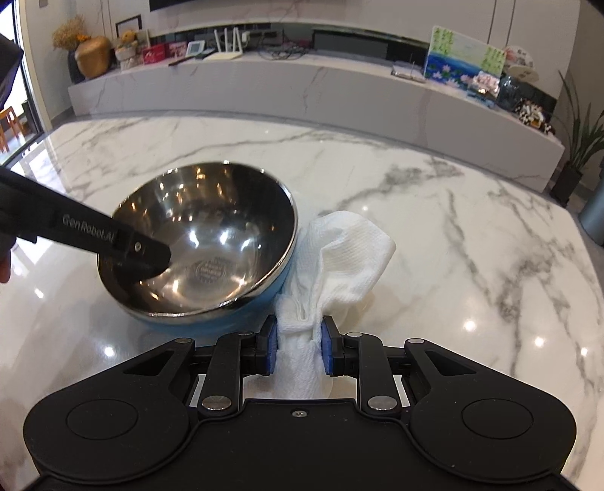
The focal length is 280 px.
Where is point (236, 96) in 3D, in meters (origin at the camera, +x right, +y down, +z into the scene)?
(-0.333, -0.817, 1.273)

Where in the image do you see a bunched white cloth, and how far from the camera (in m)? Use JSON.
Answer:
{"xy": [340, 261], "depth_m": 0.147}

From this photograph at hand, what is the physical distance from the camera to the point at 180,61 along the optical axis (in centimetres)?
122.6

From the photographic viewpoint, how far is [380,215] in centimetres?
27.2

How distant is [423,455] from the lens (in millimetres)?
39

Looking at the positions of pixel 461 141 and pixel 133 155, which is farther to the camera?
pixel 461 141

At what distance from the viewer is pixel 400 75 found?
102.7cm

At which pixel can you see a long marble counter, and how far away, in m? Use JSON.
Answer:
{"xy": [302, 94], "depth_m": 1.185}

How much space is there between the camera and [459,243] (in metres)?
0.25

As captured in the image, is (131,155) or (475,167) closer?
(131,155)

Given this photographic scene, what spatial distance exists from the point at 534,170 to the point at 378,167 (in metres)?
1.30

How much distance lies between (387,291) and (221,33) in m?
1.67

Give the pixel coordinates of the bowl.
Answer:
(211,242)

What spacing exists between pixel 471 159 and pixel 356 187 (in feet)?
3.90

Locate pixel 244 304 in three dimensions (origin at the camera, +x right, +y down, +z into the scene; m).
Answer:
(-0.027, 0.024, 0.132)

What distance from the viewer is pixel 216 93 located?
1283mm

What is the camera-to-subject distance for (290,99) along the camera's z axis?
1218 millimetres

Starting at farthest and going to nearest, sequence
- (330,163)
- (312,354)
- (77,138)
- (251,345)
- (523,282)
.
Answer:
(77,138), (330,163), (523,282), (312,354), (251,345)

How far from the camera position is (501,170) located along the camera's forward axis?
1.09 m

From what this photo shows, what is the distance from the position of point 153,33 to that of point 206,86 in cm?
75.9
